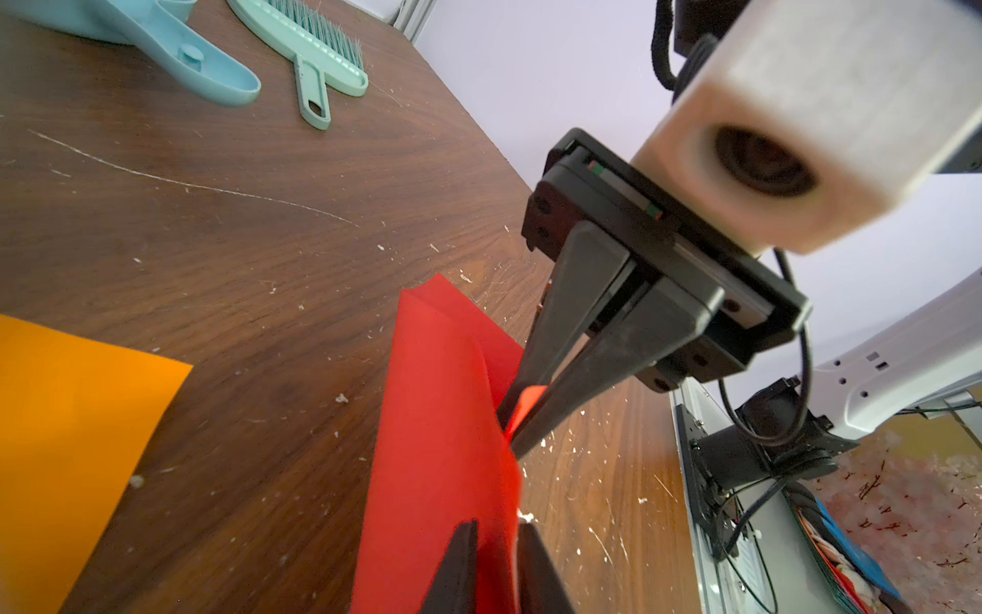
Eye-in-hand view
[request] Suppose the gripper grabbed at its current spot and missed the blue dustpan at 144,24; from the camera's view, was the miss to the right or left of the blue dustpan at 144,24?
[reply] right
[request] First claim: the green hand brush at 288,24 is nearer the camera than the blue dustpan at 144,24. Second claim: the blue dustpan at 144,24 is nearer the camera than the green hand brush at 288,24. Which is true, the second claim or the first claim?
[reply] the second claim
